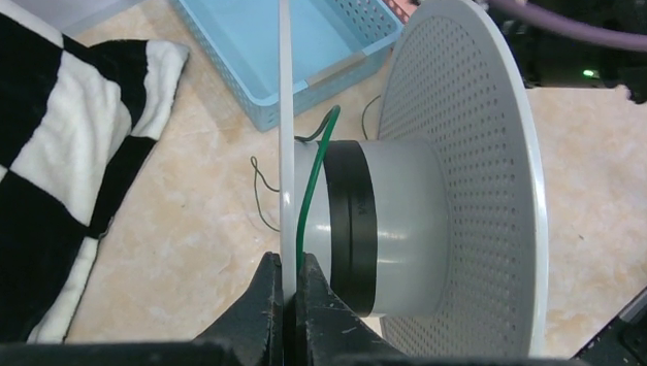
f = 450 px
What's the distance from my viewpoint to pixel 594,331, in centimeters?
51.2 cm
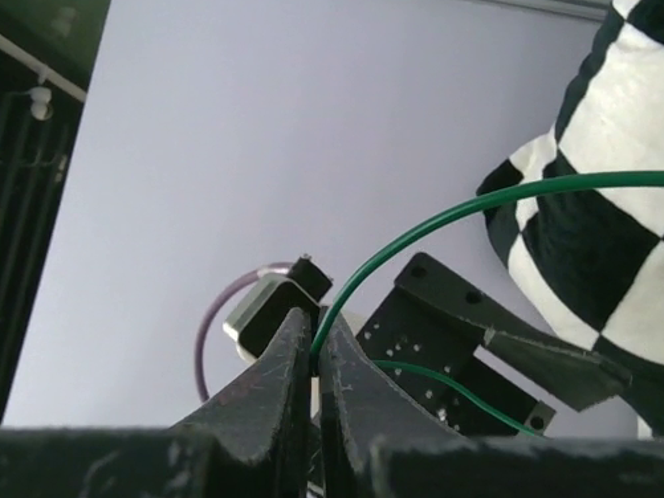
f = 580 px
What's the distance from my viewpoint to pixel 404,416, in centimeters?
8.1 cm
